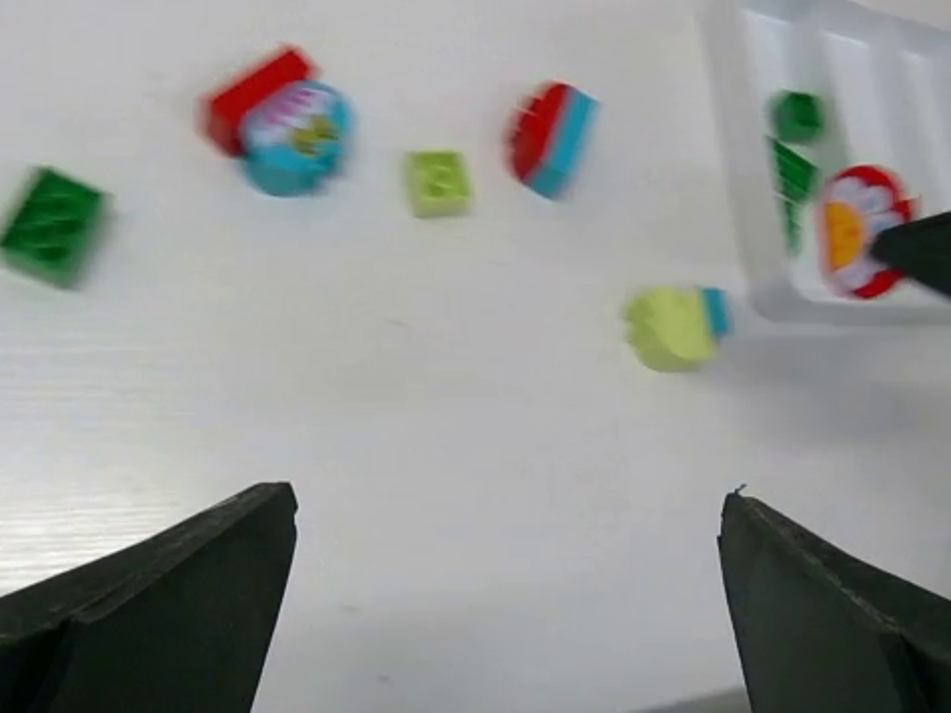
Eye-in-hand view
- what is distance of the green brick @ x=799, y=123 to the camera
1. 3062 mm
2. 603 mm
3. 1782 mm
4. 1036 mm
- 2
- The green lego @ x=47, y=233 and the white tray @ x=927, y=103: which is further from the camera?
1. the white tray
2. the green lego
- 1
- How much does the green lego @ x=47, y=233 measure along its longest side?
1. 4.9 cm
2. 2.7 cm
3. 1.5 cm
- 1
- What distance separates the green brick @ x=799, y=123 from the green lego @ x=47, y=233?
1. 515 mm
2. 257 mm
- 1
